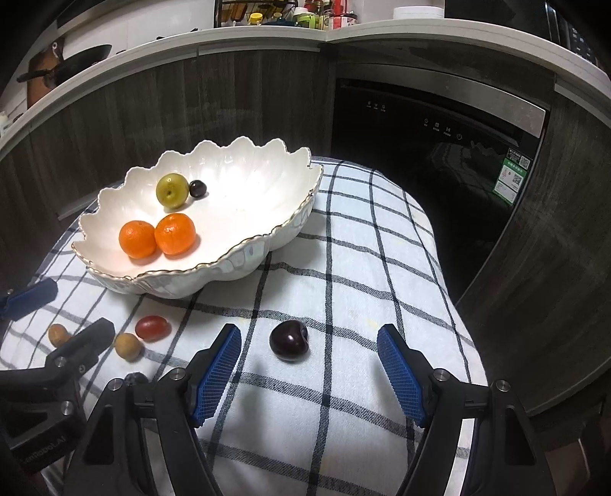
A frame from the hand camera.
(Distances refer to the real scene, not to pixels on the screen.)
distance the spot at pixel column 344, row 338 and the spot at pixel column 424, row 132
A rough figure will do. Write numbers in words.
Forty-four centimetres

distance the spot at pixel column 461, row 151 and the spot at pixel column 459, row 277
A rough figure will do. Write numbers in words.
Twenty-five centimetres

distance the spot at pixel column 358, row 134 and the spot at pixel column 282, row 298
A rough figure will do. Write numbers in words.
Fifty-seven centimetres

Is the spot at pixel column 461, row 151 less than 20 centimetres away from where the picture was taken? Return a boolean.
False

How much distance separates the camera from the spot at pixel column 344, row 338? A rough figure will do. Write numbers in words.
Sixteen centimetres

